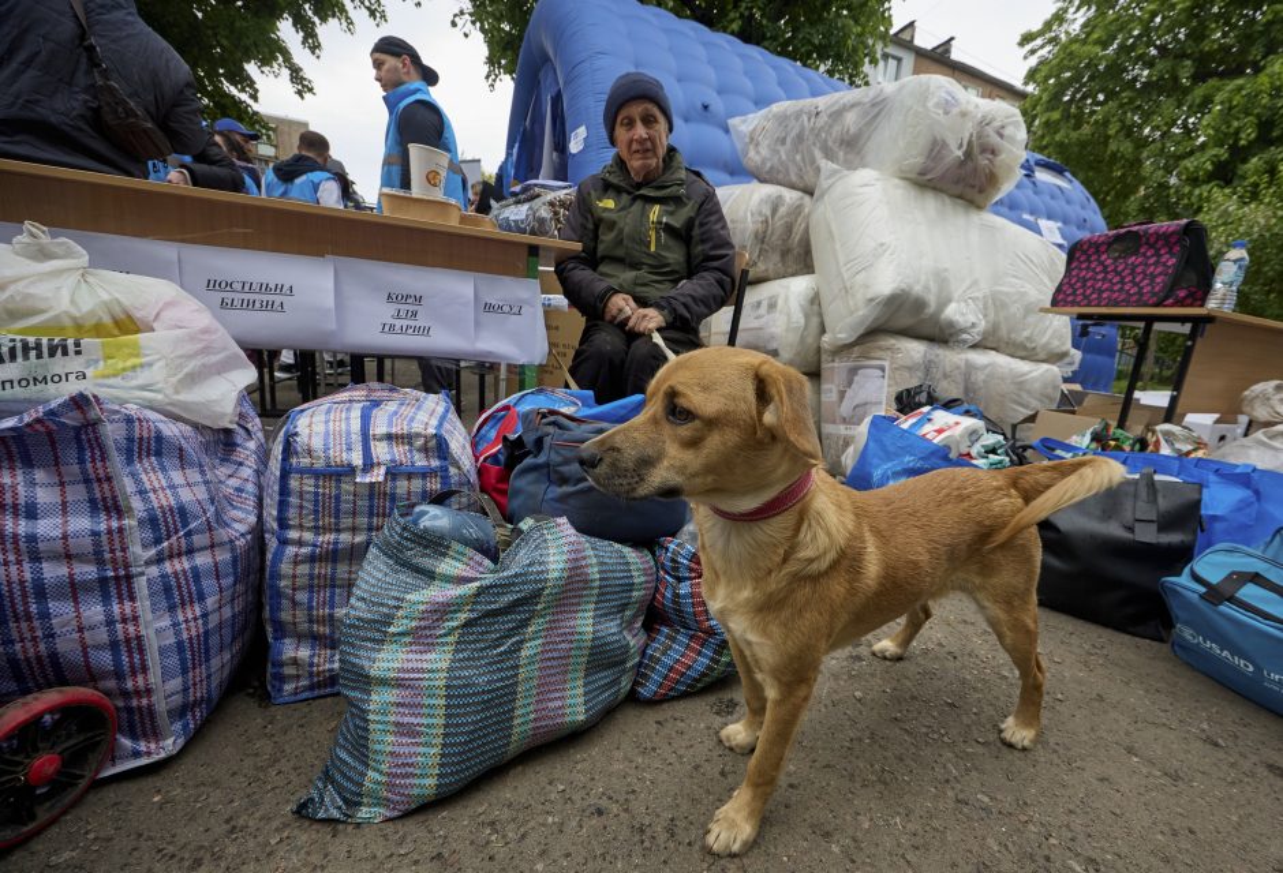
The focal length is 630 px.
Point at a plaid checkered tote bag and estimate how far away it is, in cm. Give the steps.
Pixel: (475, 660)
Opposite edges: (295, 808), (639, 549)
Size in pixels = sqrt((639 - 295)^2 + (808 - 549)^2) = 431 px
Physical size ≈ 63.3 cm
Distance from the camera = focal length * physical size / size in pixels = 630 * 63.3 / 431 = 92.5 cm
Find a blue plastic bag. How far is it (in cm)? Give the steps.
Pixel: (896, 456)
Opposite edges: (856, 460), (973, 464)
Size in pixels = sqrt((973 - 856)^2 + (464 - 460)^2) = 117 px
Physical size ≈ 32.4 cm
Distance from the camera = focal length * physical size / size in pixels = 630 * 32.4 / 117 = 174.5 cm
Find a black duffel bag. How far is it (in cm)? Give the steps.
Pixel: (1119, 553)
Opposite edges: (1058, 611), (1197, 484)
Size in pixels = sqrt((1197 - 1058)^2 + (611 - 484)^2) = 188 px
Physical size ≈ 42.2 cm
Distance from the camera = focal length * physical size / size in pixels = 630 * 42.2 / 188 = 141.4 cm
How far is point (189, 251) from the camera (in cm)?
128.7
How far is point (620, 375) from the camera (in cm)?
168.9
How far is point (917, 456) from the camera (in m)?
1.68
